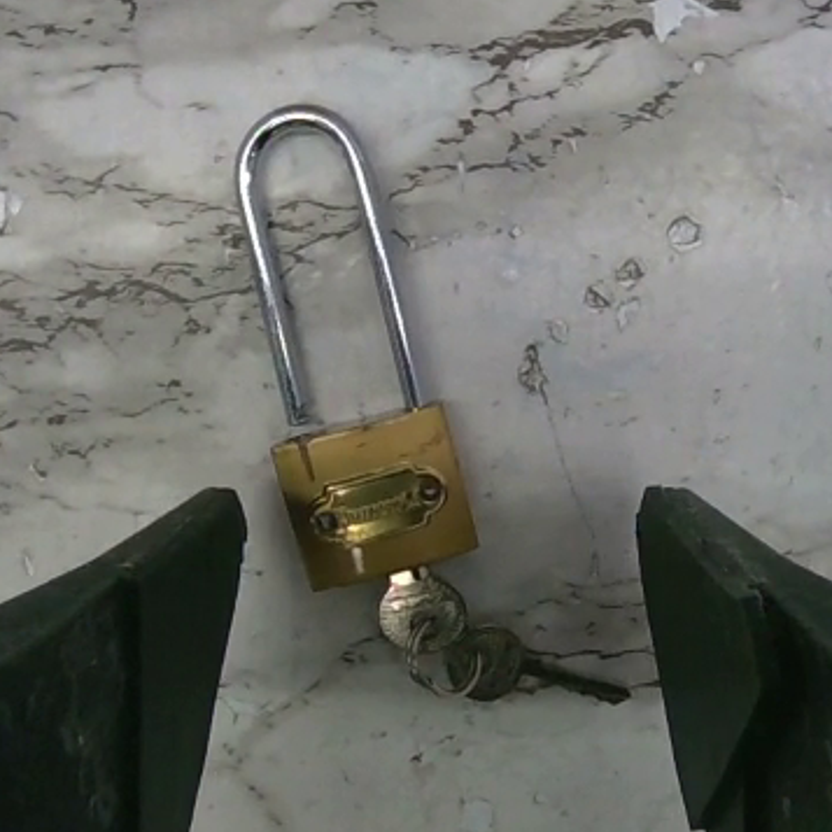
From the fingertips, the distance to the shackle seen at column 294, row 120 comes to 7 centimetres.
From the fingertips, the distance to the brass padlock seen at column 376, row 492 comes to 1 centimetre.
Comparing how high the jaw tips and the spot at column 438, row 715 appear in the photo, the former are higher.
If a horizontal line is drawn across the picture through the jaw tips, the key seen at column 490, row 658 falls below it.
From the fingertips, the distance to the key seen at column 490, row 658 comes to 3 centimetres.
